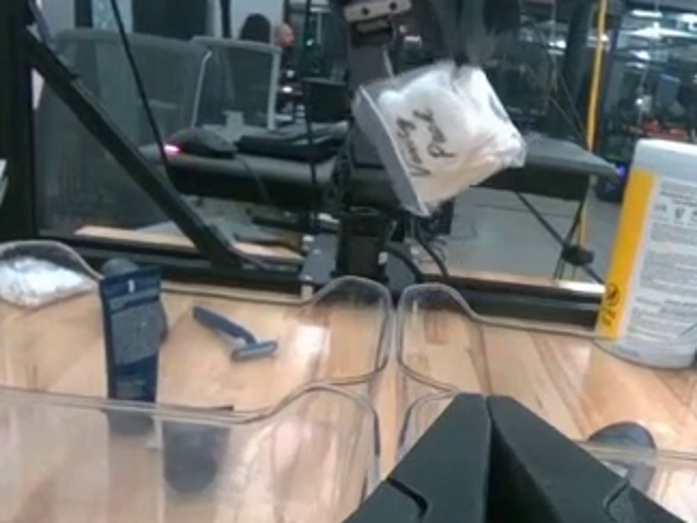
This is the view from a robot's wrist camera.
How far back from the lens is the surface at x=523, y=513?
(A) 34 mm (B) 165 mm (C) 75 mm
C
In this image, which is closer: the surface at x=525, y=502 or the surface at x=553, y=315?
(A) the surface at x=525, y=502 (B) the surface at x=553, y=315
A
Pick the nearer of the surface at x=366, y=244 and the surface at x=175, y=487.
(A) the surface at x=175, y=487 (B) the surface at x=366, y=244
A
Is the camera closer to the surface at x=491, y=410 than to the surface at x=186, y=63?
(A) No (B) Yes
B
How far does the surface at x=186, y=63 sit from the surface at x=553, y=315?
(A) 1383 mm (B) 2317 mm
A
